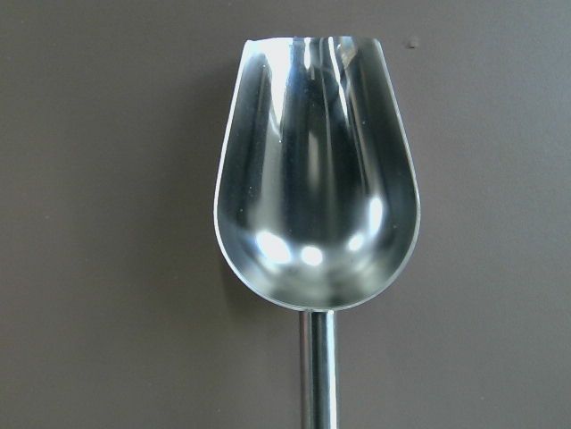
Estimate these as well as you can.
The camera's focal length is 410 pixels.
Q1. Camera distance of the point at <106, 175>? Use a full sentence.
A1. From the lens, the point at <106, 175> is about 23.9 cm away.

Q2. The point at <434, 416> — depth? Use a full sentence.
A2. The distance from the camera to the point at <434, 416> is 23.8 cm.

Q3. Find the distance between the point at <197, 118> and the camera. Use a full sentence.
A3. The photo places the point at <197, 118> at a depth of 23.6 cm.

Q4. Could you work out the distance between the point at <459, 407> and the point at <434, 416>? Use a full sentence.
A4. The point at <459, 407> and the point at <434, 416> are 1.5 cm apart.

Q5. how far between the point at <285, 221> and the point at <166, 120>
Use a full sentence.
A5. A string stretched from the point at <285, 221> to the point at <166, 120> would measure 9.1 cm.

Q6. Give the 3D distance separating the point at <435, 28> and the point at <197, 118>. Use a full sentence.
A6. The point at <197, 118> lies at a distance from the point at <435, 28> of about 14.4 cm.

